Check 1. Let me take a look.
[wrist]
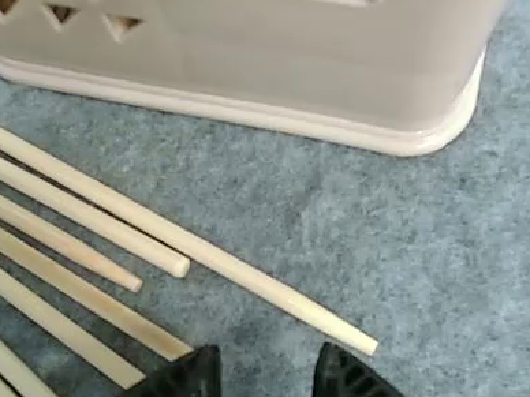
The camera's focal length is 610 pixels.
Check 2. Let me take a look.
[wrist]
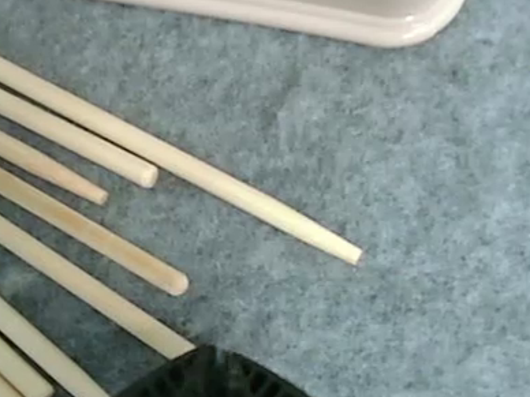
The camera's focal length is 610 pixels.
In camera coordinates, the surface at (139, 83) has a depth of 6.1 in.
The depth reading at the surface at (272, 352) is 5.3 in.
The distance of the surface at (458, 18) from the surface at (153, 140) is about 3.1 in.
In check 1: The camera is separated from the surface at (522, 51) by 6.8 in.
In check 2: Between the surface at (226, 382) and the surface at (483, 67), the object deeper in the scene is the surface at (483, 67).
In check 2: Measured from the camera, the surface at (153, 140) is 5.8 in away.
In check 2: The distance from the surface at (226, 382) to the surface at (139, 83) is 3.1 in.
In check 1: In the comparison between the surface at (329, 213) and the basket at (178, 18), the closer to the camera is the basket at (178, 18).
